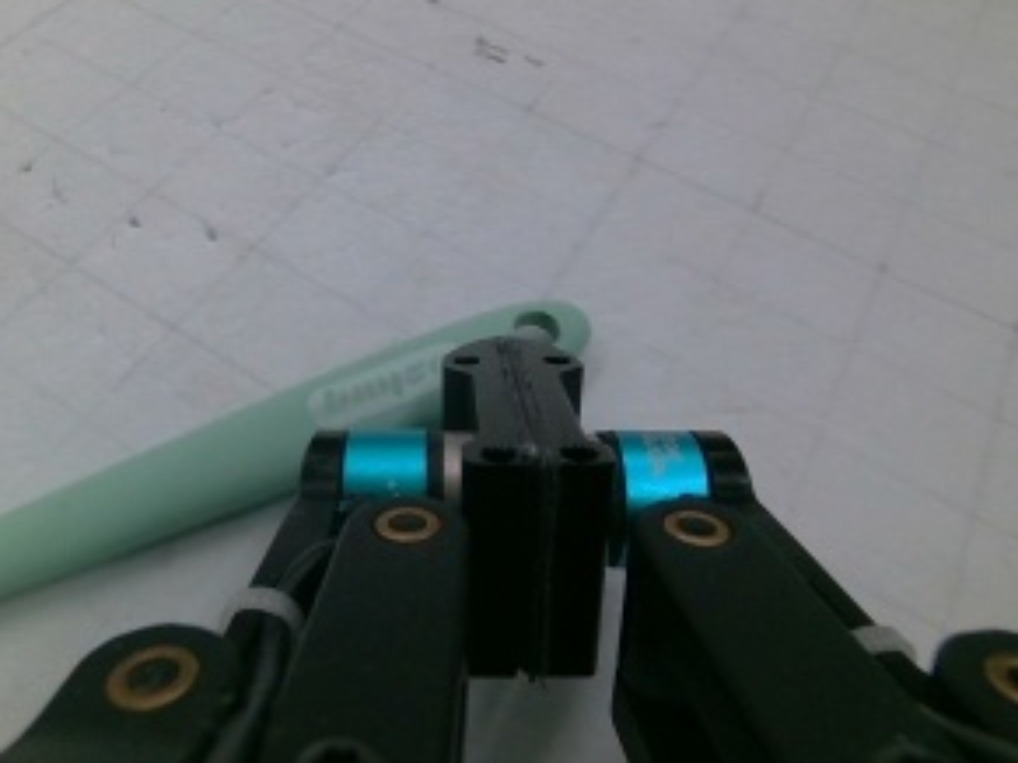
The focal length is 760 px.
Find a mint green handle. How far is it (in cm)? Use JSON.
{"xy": [222, 470], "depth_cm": 10.7}
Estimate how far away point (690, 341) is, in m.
0.128
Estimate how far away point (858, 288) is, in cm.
13.5
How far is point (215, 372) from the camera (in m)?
0.122
